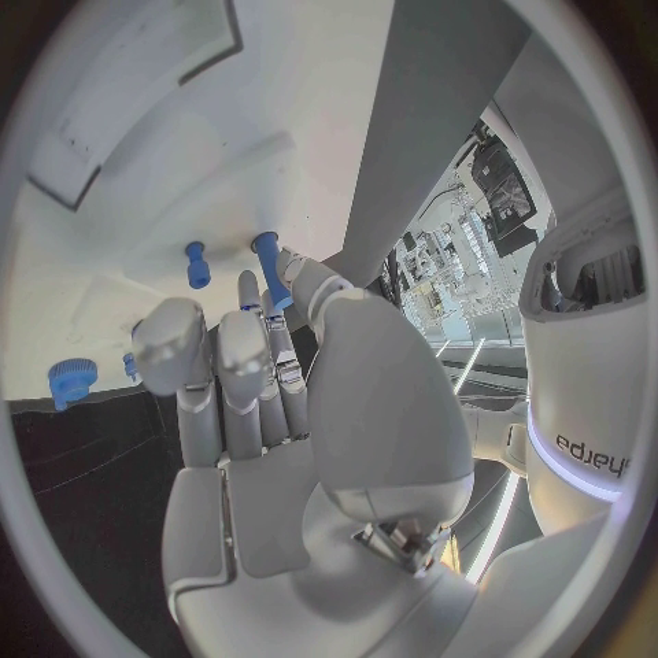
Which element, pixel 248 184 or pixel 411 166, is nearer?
pixel 248 184

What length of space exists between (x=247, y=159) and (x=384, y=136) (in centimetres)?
9.2

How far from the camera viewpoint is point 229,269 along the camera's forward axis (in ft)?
0.447

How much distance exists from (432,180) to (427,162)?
4.4 centimetres

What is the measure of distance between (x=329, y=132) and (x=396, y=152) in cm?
7.1

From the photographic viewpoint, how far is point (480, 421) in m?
0.288

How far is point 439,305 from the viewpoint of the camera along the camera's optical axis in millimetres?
2920

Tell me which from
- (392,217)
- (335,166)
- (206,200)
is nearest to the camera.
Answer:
(206,200)

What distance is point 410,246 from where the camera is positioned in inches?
110.76

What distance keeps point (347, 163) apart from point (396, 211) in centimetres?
13.7

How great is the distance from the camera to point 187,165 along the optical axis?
2.13 inches

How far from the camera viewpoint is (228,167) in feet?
0.222

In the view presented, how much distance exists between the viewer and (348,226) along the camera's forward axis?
0.628ft

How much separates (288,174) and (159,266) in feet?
0.300

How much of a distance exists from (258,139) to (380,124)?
0.077 m

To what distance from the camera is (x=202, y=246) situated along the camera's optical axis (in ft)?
0.317

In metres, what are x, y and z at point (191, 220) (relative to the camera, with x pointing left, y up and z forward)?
(0.070, 0.046, 0.078)

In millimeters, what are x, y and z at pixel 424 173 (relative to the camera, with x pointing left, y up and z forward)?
(-109, 133, 156)

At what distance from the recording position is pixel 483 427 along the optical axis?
0.911 ft

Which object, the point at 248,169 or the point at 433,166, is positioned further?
the point at 433,166

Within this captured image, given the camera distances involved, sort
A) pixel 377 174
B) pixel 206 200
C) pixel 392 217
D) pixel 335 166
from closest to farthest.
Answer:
pixel 206 200 < pixel 335 166 < pixel 377 174 < pixel 392 217

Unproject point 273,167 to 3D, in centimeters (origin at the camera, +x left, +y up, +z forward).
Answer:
(2.7, 6.9, 8.4)
